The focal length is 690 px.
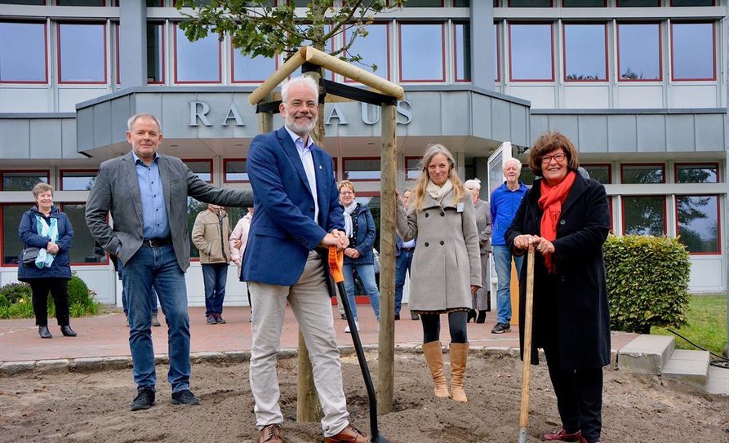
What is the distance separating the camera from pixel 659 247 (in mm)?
8719

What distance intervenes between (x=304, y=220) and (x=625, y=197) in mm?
16202

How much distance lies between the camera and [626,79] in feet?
60.6

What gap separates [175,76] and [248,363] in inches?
466

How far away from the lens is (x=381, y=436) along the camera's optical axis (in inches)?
159

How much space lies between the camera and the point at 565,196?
439 cm

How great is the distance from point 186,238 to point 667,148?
48.0ft

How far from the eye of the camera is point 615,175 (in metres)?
18.3

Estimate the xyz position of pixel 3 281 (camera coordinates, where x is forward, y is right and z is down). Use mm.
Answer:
(16625, -8689, 1455)

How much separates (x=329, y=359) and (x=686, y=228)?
16.8 metres

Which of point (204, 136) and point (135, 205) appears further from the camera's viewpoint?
point (204, 136)

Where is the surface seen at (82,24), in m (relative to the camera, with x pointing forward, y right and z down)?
(17.36, -7.10, -4.95)

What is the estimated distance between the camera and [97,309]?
47.0ft

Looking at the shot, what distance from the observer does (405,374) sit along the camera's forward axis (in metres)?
6.37

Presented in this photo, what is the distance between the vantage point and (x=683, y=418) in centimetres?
545

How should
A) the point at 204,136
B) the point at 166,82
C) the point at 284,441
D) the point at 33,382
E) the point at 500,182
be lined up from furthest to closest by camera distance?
the point at 166,82, the point at 204,136, the point at 500,182, the point at 33,382, the point at 284,441

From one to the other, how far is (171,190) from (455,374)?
2576 millimetres

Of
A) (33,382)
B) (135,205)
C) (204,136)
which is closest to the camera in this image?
(135,205)

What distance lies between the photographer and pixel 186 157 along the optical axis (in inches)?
640

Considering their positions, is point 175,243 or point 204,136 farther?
point 204,136

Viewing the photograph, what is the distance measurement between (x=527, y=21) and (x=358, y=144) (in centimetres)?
648

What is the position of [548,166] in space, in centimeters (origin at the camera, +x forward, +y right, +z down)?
(445, 118, -36)
